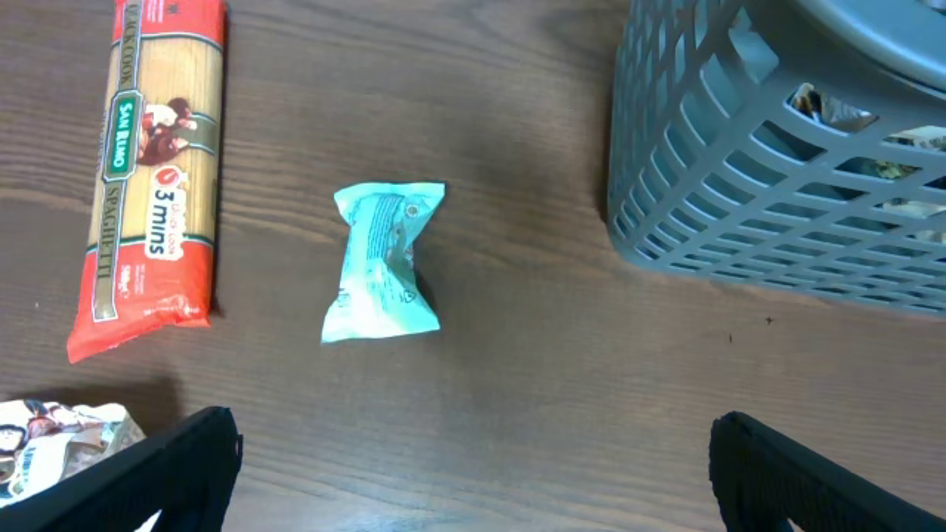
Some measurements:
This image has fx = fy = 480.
**Along the line the hand is pointing, how far ahead of the fingertips does the white printed packet @ column 379, row 309 lie? Reply in plain English.**
Projected onto the approach axis, the distance from the fingertips to the white printed packet @ column 379, row 309 comes to 8.2 in.

**I'm aiming for the red spaghetti packet @ column 150, row 251: left or right from here? Reply in plain English.**
In the photo, the red spaghetti packet @ column 150, row 251 is found to the left of the gripper.

**Give the along-axis distance from the fingertip plane to the red spaghetti packet @ column 150, row 251. Reply in plain English.**
Measured along the approach axis, the fingertips are short of the red spaghetti packet @ column 150, row 251 by 9.1 in.

